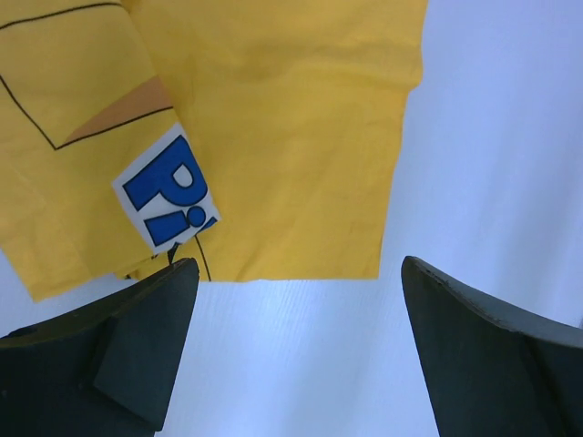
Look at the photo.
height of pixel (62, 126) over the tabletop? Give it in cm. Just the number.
2.0
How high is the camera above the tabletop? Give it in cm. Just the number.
31.7
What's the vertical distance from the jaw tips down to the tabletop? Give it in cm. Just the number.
18.3
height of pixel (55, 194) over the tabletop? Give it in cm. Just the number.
1.6
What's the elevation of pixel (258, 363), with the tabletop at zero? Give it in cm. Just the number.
0.0
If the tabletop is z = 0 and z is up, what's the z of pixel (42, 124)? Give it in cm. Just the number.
1.9
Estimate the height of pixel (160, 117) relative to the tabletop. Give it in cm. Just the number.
2.4
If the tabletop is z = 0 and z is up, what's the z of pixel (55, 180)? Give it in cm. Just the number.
1.7
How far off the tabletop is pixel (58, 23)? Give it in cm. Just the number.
2.3
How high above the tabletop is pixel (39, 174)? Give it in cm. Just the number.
1.6
